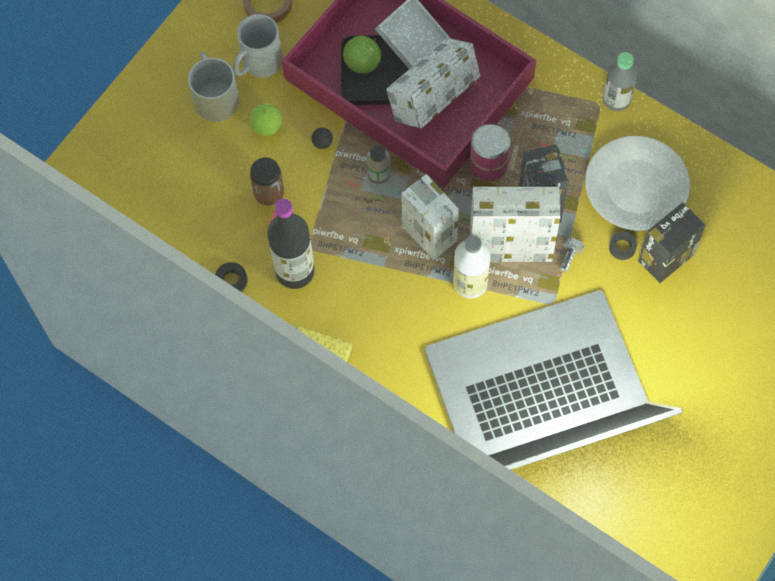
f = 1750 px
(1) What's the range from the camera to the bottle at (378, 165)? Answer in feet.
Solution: Measured from the camera, the bottle at (378, 165) is 11.0ft away.
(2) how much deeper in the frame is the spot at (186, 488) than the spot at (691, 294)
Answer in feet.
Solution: The additional distance from the camera to the spot at (186, 488), beyond the spot at (691, 294), is 2.0ft.
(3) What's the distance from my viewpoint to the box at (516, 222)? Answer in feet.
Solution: By my estimate, the box at (516, 222) is 10.4ft from the camera.
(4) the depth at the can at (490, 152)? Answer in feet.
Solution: Measured from the camera, the can at (490, 152) is 10.9ft away.
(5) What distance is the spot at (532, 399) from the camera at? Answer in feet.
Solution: Looking through the camera, the spot at (532, 399) is about 10.6ft away.
